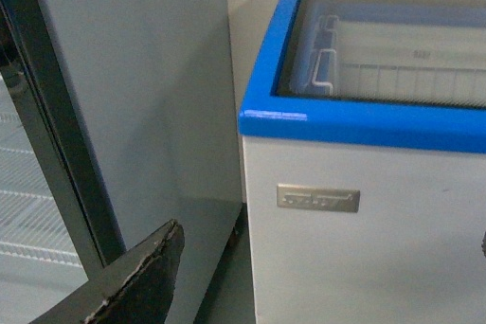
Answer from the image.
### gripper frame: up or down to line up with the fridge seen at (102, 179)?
down

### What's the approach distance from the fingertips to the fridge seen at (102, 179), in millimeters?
about 302 mm

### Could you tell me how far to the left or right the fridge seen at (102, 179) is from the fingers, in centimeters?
left by 24 cm

